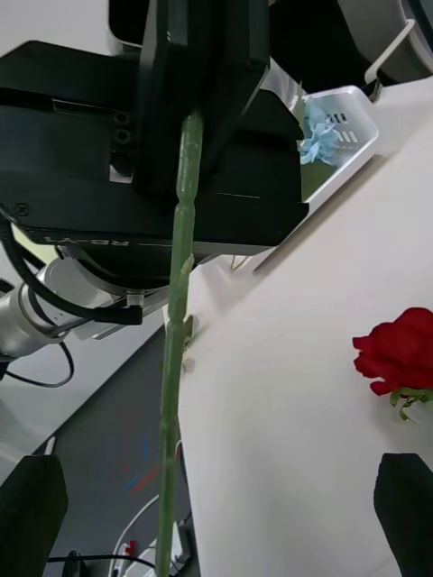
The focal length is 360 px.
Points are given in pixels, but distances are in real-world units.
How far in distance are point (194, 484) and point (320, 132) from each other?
0.581 m

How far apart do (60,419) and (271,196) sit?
3.293 m

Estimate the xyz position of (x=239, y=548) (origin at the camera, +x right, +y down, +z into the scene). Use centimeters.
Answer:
(2.7, 25.1, 33.9)

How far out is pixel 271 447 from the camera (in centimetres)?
38.9

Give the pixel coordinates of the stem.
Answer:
(174, 361)

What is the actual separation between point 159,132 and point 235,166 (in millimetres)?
53

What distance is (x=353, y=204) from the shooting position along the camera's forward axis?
0.579 meters

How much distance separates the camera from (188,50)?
2.85 inches

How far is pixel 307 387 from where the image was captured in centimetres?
40.5

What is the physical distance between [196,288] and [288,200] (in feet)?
2.236

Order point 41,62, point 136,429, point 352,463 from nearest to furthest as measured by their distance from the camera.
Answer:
point 41,62 → point 352,463 → point 136,429

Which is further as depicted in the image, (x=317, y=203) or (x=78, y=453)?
(x=78, y=453)

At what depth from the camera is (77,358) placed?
8.903 feet

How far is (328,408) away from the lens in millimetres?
367

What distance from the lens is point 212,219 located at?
0.450 ft

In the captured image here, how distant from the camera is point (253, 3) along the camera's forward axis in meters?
0.075

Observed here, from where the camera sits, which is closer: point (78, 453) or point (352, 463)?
point (352, 463)

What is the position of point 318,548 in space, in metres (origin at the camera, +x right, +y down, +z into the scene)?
(0.088, 0.214, 0.289)
